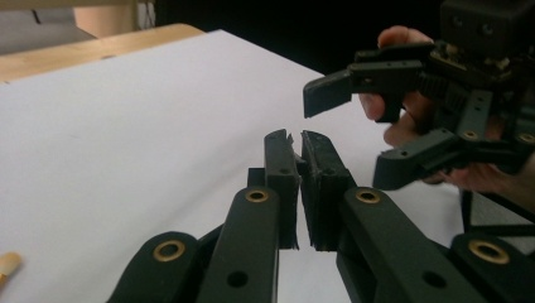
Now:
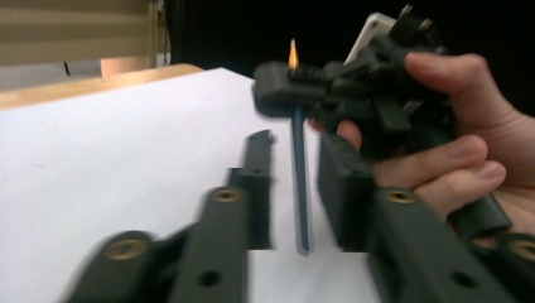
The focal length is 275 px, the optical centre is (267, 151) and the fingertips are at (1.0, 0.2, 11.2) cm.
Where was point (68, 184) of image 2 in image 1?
[107, 155]
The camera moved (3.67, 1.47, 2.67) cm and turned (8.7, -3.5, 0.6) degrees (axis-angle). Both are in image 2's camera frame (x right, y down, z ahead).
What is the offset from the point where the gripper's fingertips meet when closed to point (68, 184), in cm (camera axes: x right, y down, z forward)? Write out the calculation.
Match in image 1: (107, 155)
Lens distortion: small
With the camera's turn undone = (107, 155) rotated by (-8.7, 3.5, -0.6) degrees = (127, 198)
Disparity in x = 127 − 68 = 59 px
Pixels from centre = 127 − 267 = -140 px
Depth = (focal length × move right − pixels from centre × move ahead) / disparity = (275 × 3.67 − (-140) × 2.67) / 59 = (1009.25 − (-373.8)) / 59 = 1383.05 / 59 = 23.4 cm
Right of the camera ≈ -17.1 cm
Down from the camera ≈ 2.9 cm
Offset = (right, down, depth) − fingertips = (-17.1, 2.9, 23.4) − (1.0, 0.2, 11.2) = (-18.1, 2.7, 12.2) cm
Between the fingers? no
